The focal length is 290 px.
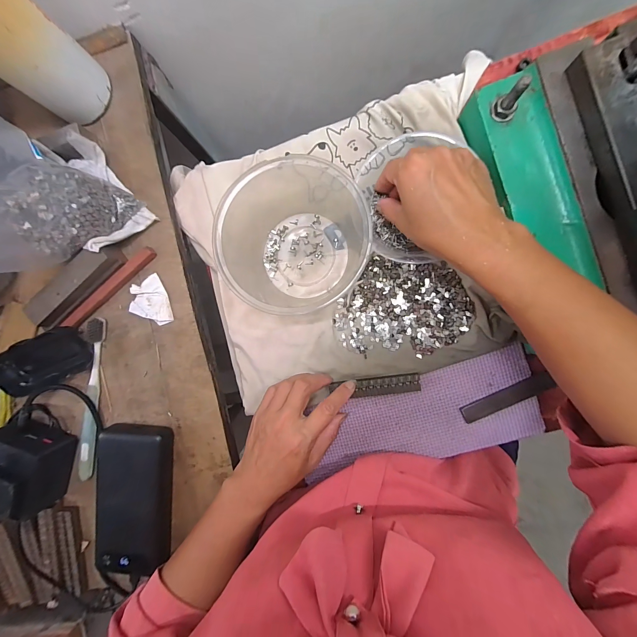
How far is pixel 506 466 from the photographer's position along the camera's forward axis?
0.403m

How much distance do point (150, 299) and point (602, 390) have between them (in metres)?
0.396

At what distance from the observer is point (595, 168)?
24.1 cm

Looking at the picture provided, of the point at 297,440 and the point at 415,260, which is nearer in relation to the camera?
the point at 297,440

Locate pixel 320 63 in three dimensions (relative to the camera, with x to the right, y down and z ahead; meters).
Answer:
(0.004, -0.365, 0.416)

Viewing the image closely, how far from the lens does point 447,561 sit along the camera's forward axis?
8.29 inches

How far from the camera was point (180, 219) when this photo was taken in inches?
13.32

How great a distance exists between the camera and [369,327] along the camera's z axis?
32.3 centimetres

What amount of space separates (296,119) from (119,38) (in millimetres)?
282

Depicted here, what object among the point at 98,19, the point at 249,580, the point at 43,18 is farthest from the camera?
the point at 98,19

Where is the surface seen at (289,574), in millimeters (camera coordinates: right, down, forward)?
(-20, 181, 205)

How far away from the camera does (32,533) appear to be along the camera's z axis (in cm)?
33.5

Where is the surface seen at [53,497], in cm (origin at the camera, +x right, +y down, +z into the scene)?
(-29.5, 19.9, 32.3)

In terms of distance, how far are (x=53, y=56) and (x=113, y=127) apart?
0.066 meters

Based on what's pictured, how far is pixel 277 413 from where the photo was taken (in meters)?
0.283

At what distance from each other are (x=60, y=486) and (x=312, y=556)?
316 mm

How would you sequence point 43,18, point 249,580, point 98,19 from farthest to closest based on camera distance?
point 98,19, point 43,18, point 249,580

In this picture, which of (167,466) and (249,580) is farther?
(167,466)

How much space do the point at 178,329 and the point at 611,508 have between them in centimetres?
38.8

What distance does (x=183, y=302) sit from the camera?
0.317m

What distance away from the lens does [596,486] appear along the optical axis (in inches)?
8.35

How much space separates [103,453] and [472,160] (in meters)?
0.449

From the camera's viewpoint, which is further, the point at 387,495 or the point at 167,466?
the point at 167,466
